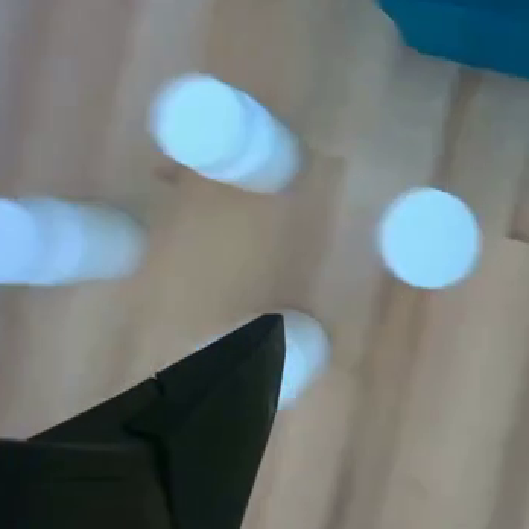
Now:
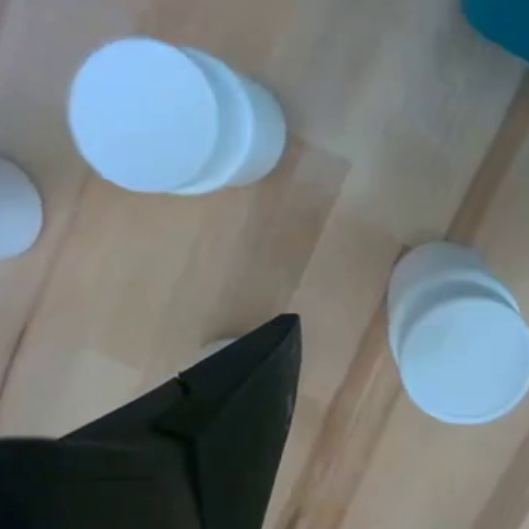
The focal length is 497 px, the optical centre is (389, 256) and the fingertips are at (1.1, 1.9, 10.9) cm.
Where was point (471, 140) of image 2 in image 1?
[429, 127]
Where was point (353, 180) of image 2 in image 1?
[350, 172]
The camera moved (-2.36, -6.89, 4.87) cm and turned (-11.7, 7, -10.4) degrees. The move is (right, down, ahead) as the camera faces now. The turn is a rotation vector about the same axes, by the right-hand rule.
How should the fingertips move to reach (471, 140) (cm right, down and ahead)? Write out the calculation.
Match in image 1: (429, 127)
Lens distortion: small
With the camera's turn undone = (429, 127) rotated by (11.7, -7, 10.4) degrees = (403, 17)
Parallax in y = 17 - 140 = -123 px
Pixels from centre = 17 - 256 = -239 px
Depth = (focal length × move down - pixels from centre × move ahead) / parallax = (497 × (-6.89) - (-239) × 4.87) / (-123) = (-3424.33 - (-1163.93)) / (-123) = -2260.4 / (-123) = 18.4 cm
Right of the camera = (x - centre x) × depth / focal length = (471 - 389) × 18.4 / 497 = 3.0 cm
Down from the camera = (y - centre y) × depth / focal length = (140 - 256) × 18.4 / 497 = -4.3 cm
From the fingertips = (right, down, depth) - fingertips = (3.0, -4.3, 18.4) - (1.1, 1.9, 10.9) = (1.9, -6.2, 7.5) cm
If I closed now, would that point be between the fingertips? no
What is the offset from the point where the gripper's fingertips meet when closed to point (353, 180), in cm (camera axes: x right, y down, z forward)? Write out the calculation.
Match in image 1: (350, 172)
Lens distortion: small
With the camera's turn undone = (350, 172) rotated by (11.7, -7, 10.4) degrees = (311, 48)
Parallax in y = 48 - 180 = -132 px
Pixels from centre = 48 - 256 = -208 px
Depth = (focal length × move down - pixels from centre × move ahead) / parallax = (497 × (-6.89) - (-208) × 4.87) / (-132) = (-3424.33 - (-1012.96)) / (-132) = -2411.37 / (-132) = 18.3 cm
Right of the camera = (x - centre x) × depth / focal length = (353 - 389) × 18.3 / 497 = -1.3 cm
Down from the camera = (y - centre y) × depth / focal length = (180 - 256) × 18.3 / 497 = -2.8 cm
From the fingertips = (right, down, depth) - fingertips = (-1.3, -2.8, 18.3) - (1.1, 1.9, 10.9) = (-2.4, -4.7, 7.4) cm
If I closed now, would that point be between the fingertips? no
